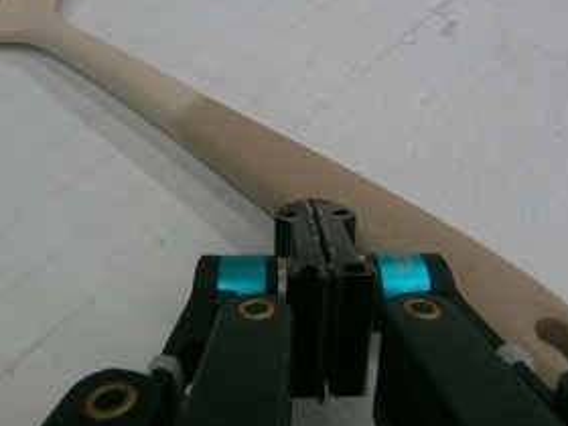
<question>Is the spoon handle near [171, 112] out past 10 inches from the camera?</question>
<answer>No</answer>
<question>Is point [331, 266] out past 1 inch from the camera?</question>
<answer>Yes</answer>
<question>Is point [106, 207] out past 10 inches from the camera?</question>
<answer>No</answer>
<question>Is point [250, 282] out past 5 inches from the camera?</question>
<answer>No</answer>
<question>Is point [552, 311] out past 1.5 inches from the camera?</question>
<answer>Yes</answer>
<question>Is point [358, 274] out past 2 inches from the camera?</question>
<answer>Yes</answer>
<question>Does point [78, 254] appear closer to the camera than point [469, 282] in this picture?</question>
<answer>No</answer>
